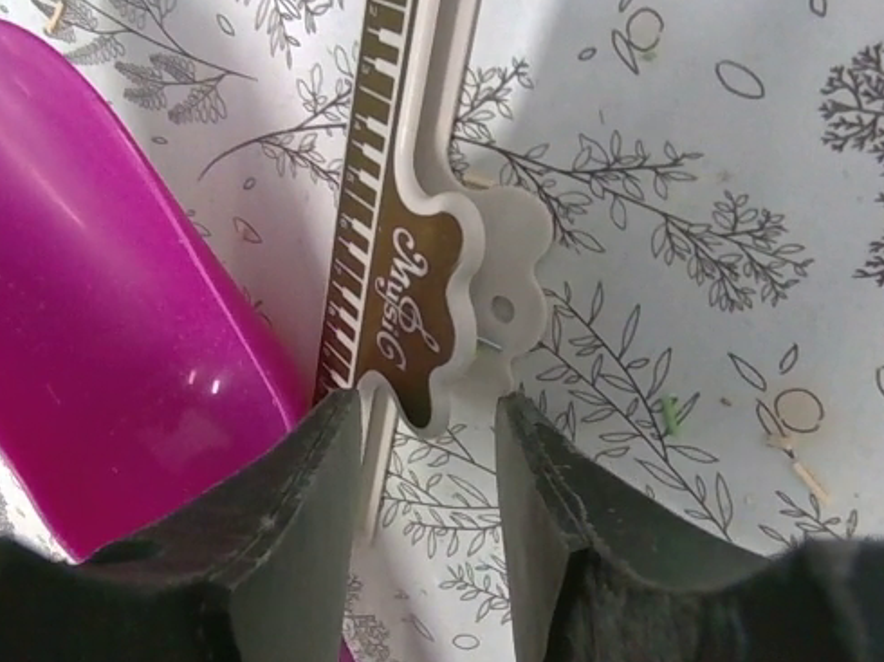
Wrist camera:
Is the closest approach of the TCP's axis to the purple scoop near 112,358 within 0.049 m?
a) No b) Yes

a

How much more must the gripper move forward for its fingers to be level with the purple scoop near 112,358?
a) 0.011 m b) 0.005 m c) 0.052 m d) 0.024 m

d

